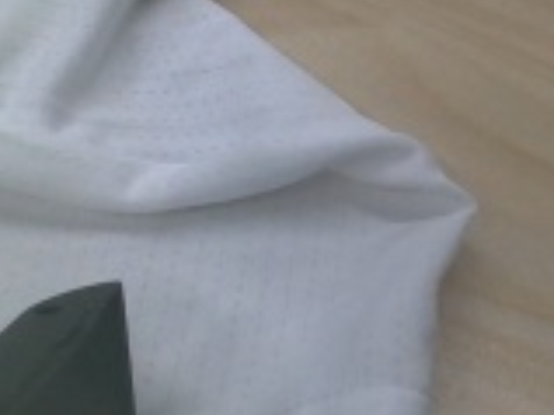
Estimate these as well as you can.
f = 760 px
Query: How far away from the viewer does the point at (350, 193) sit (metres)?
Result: approx. 0.122 metres
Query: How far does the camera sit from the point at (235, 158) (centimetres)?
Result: approx. 12.3 centimetres
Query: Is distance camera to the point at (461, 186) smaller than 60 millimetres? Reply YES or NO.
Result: NO
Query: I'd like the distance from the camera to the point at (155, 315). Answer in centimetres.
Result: approx. 10.8 centimetres
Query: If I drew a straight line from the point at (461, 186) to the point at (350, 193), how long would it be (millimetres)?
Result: approx. 19 millimetres
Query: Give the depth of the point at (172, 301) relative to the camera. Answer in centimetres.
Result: approx. 11.3 centimetres
